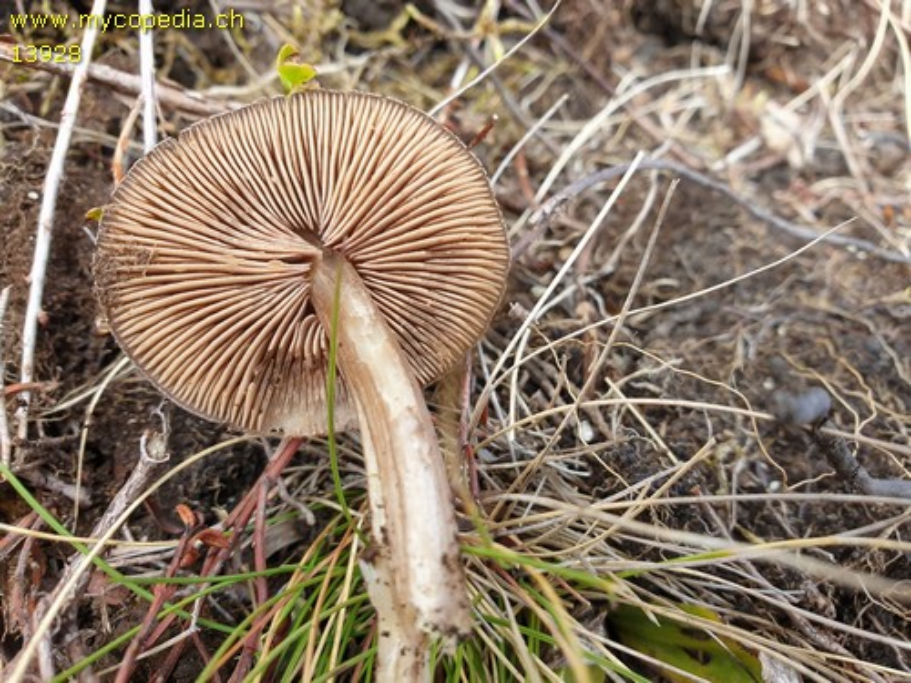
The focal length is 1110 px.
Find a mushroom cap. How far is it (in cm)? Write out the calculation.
Position in the image: (266, 239)
Opposite edges: (102, 308), (492, 195)
Span in the image = √((492 - 102)² + (308 - 195)²) = 406 px
Real span ≈ 4.1 cm
Distance from the camera = focal length · real span / span in the image = 1110 · 4.1 / 406 = 11.2 cm
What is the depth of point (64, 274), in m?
0.127
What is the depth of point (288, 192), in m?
0.113
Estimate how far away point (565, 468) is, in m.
0.120
